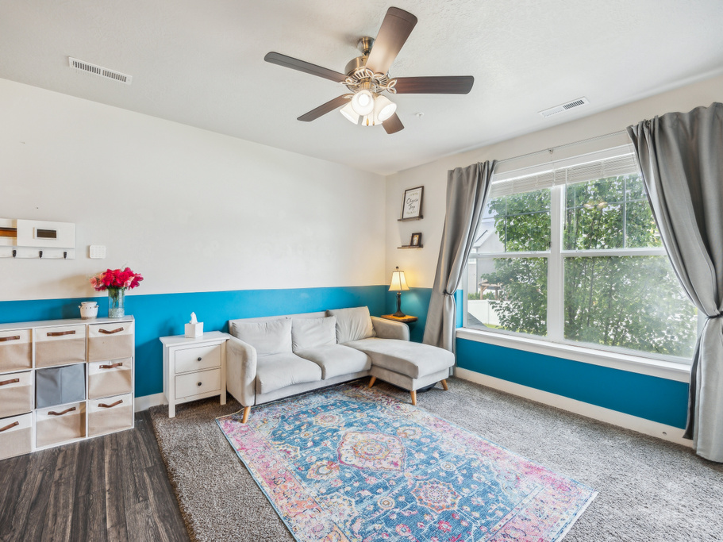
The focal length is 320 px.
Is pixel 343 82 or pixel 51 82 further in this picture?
pixel 51 82

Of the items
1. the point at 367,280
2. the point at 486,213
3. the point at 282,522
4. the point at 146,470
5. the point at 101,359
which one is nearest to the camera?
the point at 282,522

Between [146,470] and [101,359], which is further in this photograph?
[101,359]

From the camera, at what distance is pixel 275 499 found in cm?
187

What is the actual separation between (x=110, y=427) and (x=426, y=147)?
414 centimetres

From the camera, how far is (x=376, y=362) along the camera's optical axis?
3521mm

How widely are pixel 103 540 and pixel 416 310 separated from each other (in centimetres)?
372

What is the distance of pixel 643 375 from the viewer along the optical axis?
271cm

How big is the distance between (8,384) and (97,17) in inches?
97.8

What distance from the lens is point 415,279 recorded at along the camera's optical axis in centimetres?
460

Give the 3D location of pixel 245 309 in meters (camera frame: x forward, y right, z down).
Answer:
(3.65, -1.33, 0.44)

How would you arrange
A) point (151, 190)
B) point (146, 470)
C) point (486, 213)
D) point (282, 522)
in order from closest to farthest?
1. point (282, 522)
2. point (146, 470)
3. point (151, 190)
4. point (486, 213)

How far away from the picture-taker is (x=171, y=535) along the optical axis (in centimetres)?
162

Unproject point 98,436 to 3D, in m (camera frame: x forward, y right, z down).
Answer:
(2.51, -2.09, 1.32)

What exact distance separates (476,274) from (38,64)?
4425 mm

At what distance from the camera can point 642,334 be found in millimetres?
2835

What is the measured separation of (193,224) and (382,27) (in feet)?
8.65

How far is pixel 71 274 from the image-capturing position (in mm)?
2689

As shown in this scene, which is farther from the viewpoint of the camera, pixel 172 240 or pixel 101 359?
pixel 172 240

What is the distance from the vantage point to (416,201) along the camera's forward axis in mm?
4578

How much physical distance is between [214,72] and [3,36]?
4.02 feet

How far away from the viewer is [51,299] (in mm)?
2611

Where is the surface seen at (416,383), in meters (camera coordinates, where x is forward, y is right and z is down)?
(3.21, 0.55, 1.12)
